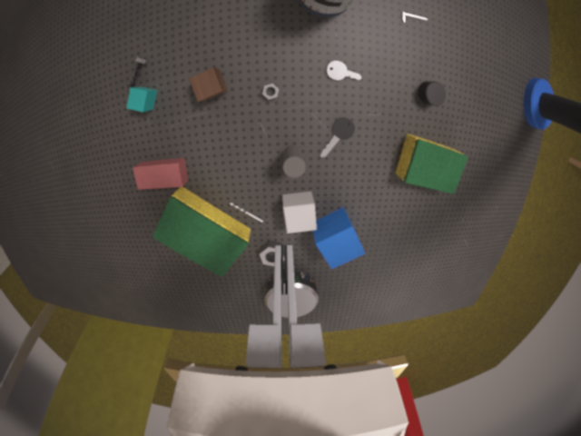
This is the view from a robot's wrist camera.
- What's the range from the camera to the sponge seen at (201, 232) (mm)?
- 287 millimetres
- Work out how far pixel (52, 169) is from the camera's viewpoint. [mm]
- 261 millimetres
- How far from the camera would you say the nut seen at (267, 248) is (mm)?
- 327 millimetres
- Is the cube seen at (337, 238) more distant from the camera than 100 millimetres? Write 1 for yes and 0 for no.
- 1
